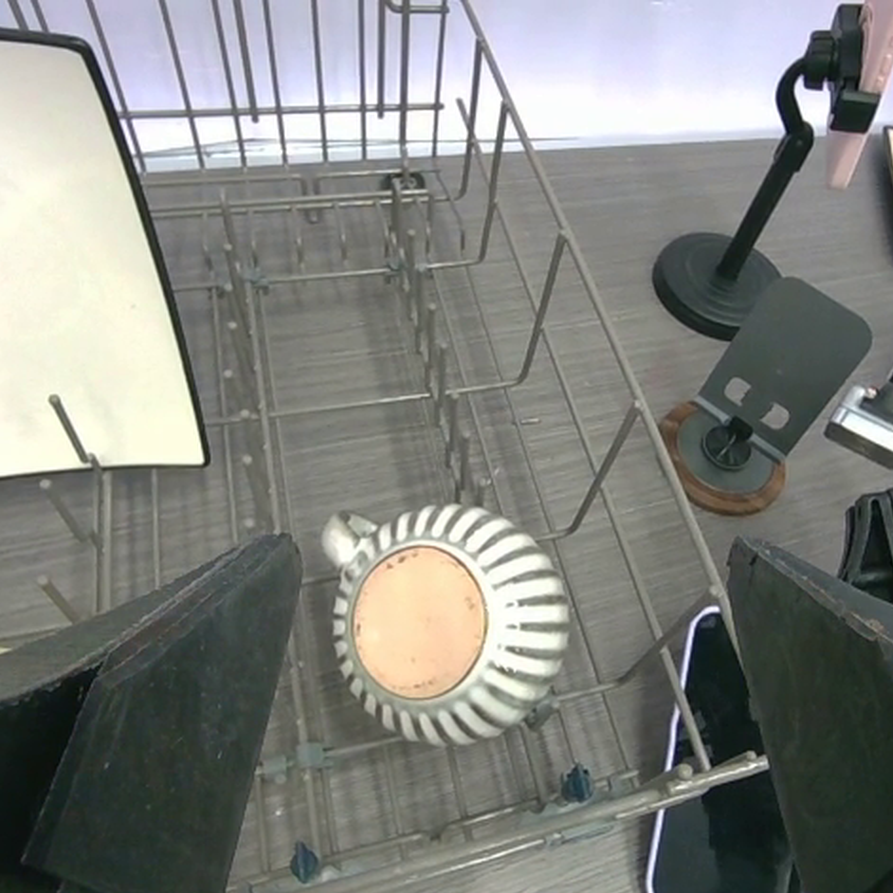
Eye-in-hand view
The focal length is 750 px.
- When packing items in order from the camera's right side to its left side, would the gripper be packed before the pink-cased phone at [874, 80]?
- No.
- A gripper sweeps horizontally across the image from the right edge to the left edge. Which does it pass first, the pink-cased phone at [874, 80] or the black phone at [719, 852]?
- The pink-cased phone.
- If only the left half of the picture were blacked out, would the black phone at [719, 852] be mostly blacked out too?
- No.
